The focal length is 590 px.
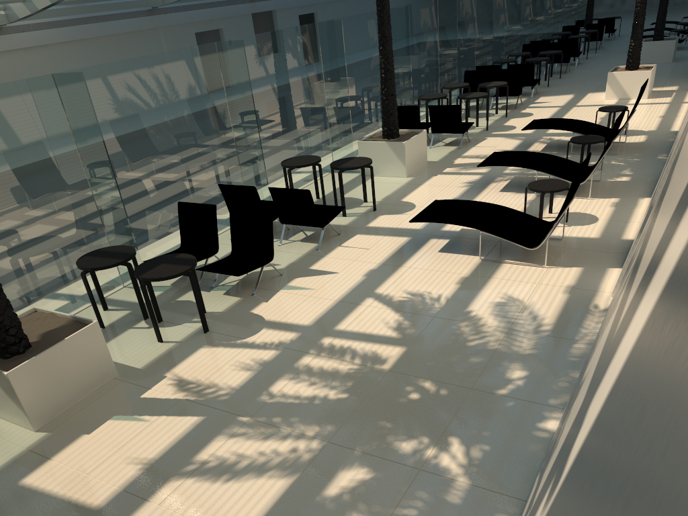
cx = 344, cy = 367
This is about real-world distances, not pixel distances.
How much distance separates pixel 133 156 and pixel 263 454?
16.6ft

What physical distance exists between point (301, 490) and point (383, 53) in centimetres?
898

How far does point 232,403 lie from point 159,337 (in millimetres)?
1641

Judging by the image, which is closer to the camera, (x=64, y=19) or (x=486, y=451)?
(x=486, y=451)

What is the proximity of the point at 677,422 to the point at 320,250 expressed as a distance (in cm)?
824

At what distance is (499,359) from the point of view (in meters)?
5.58

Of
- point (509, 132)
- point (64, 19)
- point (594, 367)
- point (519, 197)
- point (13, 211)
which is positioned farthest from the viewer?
point (64, 19)

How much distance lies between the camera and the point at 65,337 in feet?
18.2

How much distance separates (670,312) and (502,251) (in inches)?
293

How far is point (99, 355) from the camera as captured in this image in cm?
582

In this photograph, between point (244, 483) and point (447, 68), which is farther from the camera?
point (447, 68)

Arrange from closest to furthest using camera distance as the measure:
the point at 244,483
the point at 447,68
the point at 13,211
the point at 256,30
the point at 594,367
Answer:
1. the point at 594,367
2. the point at 244,483
3. the point at 13,211
4. the point at 447,68
5. the point at 256,30

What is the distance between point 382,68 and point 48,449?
29.0 feet

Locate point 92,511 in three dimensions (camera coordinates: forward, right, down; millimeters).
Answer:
(4431, -1903, 1094)

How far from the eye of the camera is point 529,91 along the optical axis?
1725 cm

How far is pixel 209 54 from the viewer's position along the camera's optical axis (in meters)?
8.54

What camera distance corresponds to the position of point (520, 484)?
4210mm

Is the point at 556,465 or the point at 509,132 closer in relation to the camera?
the point at 556,465

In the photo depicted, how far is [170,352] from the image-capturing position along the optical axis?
637 centimetres

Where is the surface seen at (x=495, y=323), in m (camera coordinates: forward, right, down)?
(6.16, 1.59, -0.46)

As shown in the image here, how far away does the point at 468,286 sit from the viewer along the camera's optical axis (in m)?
6.95

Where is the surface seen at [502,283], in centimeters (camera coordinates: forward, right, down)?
(692, 187, -98)

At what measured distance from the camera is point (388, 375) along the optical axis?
5546 mm
